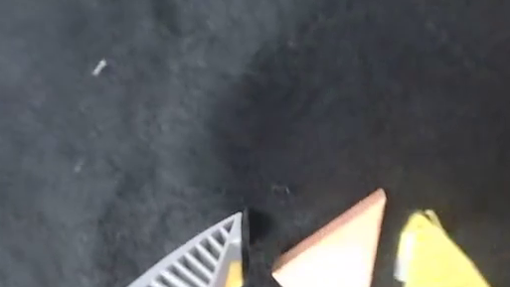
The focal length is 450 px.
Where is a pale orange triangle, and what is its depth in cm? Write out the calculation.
Position in the image: (331, 274)
Endpoints: (278, 260), (372, 277)
Size in the image = √((372 - 278)² + (277 - 260)²) = 96 px
True size ≈ 2.4 cm
Distance from the camera = focal length · true size / size in the image = 450 · 2.4 / 96 = 11.2 cm
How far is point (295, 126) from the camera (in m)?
0.106
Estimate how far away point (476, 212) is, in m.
0.112
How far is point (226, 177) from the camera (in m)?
0.111
